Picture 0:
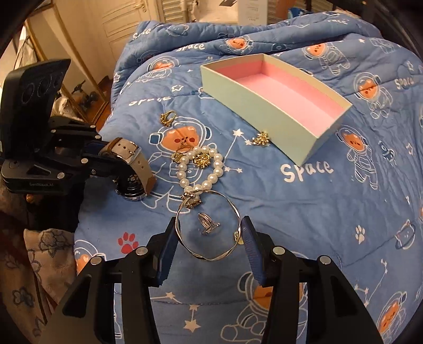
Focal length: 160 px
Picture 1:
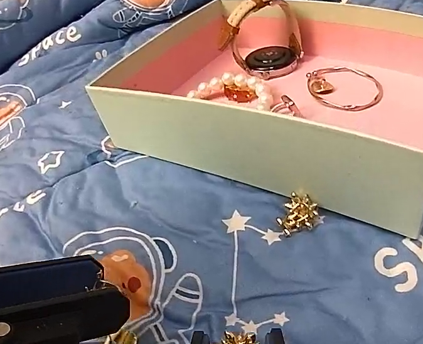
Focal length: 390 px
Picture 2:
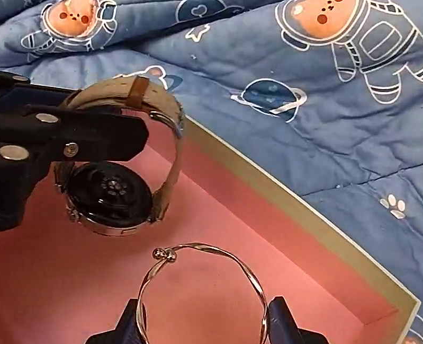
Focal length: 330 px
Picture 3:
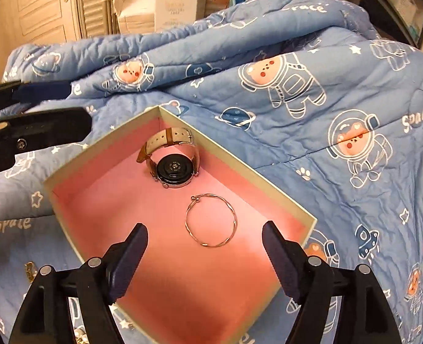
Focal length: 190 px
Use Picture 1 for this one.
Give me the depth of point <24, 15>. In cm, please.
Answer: 35.2 centimeters
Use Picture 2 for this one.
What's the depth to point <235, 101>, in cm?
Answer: 24.1 centimeters
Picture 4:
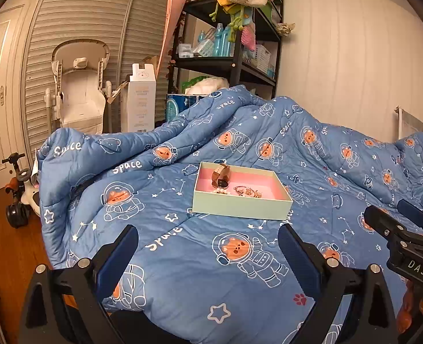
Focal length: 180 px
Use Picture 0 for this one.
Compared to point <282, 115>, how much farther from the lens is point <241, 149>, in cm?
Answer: 3.7 centimeters
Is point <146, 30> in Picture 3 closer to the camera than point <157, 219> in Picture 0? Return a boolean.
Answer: false
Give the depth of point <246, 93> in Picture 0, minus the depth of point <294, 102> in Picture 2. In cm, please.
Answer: -6.7 centimeters
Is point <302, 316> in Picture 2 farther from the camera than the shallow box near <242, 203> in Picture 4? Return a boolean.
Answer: false
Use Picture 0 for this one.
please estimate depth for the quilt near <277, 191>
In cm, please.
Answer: 15.3 centimeters
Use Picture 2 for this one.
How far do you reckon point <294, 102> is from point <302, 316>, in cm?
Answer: 15.2 centimeters
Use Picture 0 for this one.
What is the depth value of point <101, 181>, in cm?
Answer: 16.2 centimeters
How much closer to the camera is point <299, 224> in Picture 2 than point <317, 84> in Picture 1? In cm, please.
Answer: 10.4 centimeters
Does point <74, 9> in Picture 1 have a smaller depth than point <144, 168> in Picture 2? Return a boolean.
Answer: false
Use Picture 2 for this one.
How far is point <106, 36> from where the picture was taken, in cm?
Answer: 24.2 centimeters
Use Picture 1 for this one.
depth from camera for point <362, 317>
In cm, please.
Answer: 13.3 centimeters
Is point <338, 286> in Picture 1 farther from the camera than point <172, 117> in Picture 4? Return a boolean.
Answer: false
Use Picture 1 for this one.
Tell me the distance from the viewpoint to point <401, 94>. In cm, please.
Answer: 23.2 centimeters
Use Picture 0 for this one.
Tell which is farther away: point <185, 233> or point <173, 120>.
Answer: point <173, 120>
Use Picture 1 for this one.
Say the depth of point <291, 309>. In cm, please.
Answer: 14.3 centimeters
